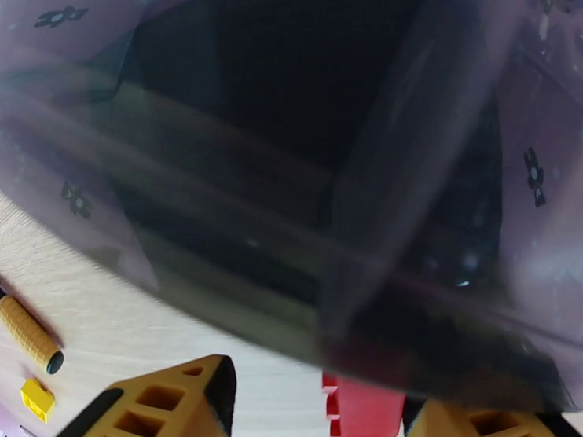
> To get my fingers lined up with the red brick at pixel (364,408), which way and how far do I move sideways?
1.3 cm to the right
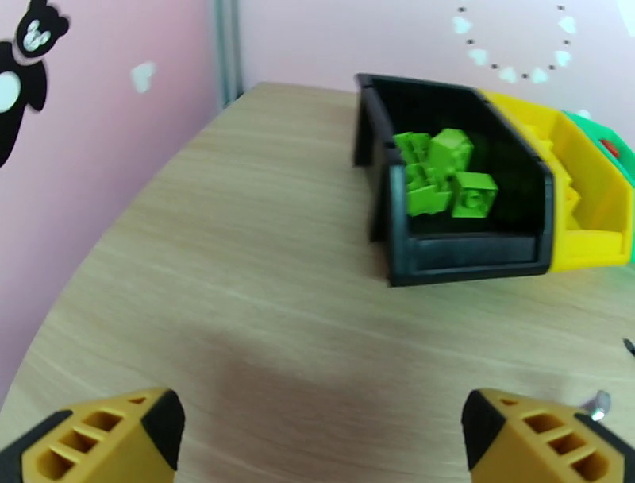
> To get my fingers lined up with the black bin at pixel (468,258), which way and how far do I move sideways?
8.5 cm to the right
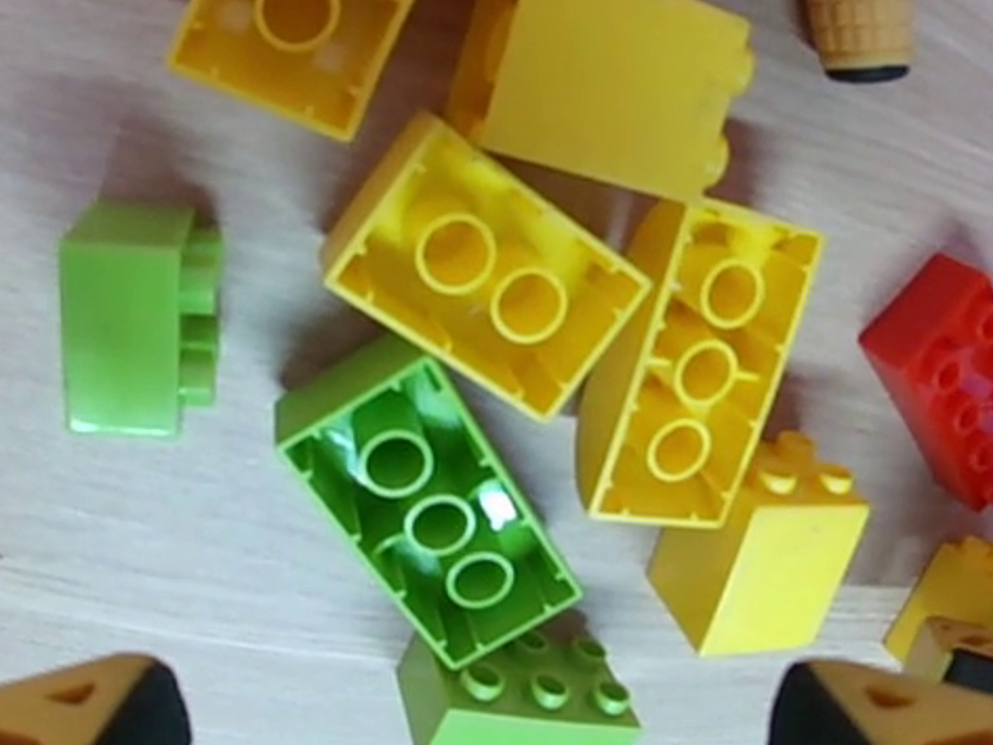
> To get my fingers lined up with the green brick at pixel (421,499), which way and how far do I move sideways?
1.1 cm to the left
